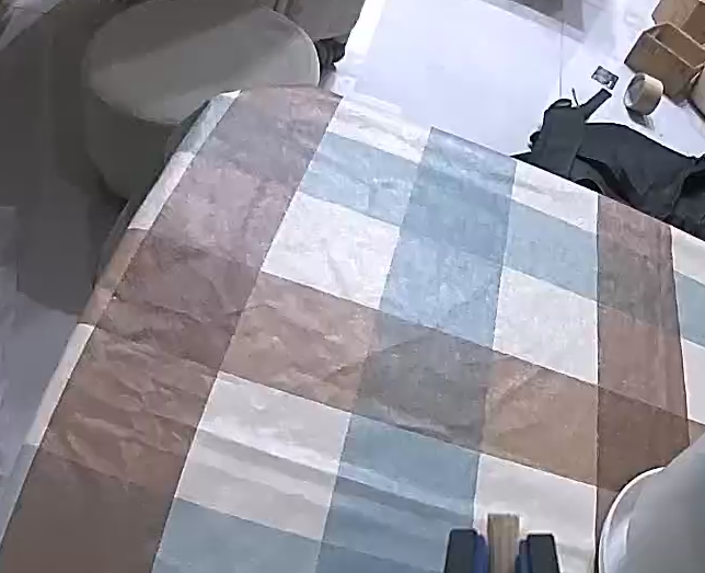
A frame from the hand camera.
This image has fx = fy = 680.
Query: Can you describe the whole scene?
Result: A table covered with a brown, blue and white checked cloth fills most of the view, with the dark tips of a gripper at the bottom edge. Beyond the table there is a round, pale seat-like object on the left, and a roll of tape, some dark fabric and brown boxes on the pale floor to the right.
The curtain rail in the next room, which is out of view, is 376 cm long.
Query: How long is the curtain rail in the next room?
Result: 376 cm
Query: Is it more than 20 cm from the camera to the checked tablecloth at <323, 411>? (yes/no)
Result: Yes.
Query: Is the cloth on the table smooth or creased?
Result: Creased
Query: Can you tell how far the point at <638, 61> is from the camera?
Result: The depth of the point at <638, 61> is 139.9 cm.
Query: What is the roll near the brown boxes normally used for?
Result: It is tape, normally used for sticking things together or sealing packages.
